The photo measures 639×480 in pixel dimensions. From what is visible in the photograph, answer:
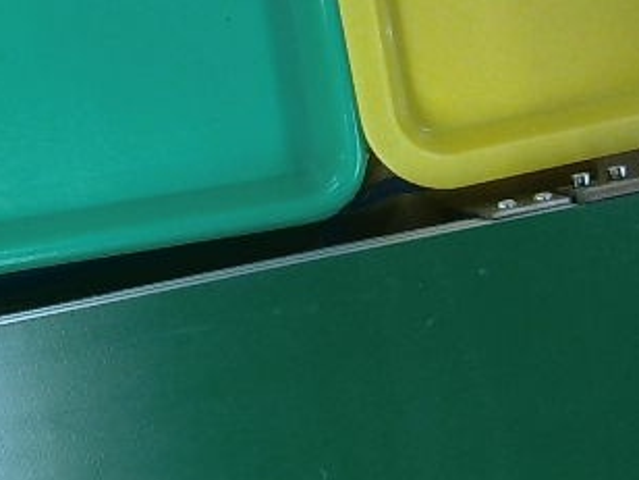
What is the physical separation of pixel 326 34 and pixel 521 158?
9.7 cm

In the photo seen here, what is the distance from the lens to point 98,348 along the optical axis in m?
0.371

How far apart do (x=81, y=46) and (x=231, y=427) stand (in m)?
0.177

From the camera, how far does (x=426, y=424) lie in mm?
383

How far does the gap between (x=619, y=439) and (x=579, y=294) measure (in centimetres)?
6.3

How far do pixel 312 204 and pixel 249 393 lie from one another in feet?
0.290

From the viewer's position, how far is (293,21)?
16.82 inches

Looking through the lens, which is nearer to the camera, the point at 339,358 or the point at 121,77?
the point at 339,358

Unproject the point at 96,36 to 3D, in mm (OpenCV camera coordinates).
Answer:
(-96, -87, 423)

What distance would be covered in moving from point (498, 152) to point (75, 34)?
188 mm

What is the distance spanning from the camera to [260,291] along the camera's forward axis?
0.374 m

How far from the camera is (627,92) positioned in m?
0.447

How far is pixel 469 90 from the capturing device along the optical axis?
441mm

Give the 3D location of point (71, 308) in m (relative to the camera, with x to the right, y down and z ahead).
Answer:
(-0.096, 0.026, 0.370)

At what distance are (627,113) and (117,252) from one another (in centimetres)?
22.7

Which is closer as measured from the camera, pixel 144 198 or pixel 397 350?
pixel 397 350

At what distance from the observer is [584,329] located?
0.385 m

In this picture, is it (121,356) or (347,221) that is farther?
(347,221)

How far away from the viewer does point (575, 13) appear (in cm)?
44.2

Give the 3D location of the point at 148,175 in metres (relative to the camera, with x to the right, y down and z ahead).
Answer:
(-0.076, -0.028, 0.432)

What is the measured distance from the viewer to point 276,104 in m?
0.434
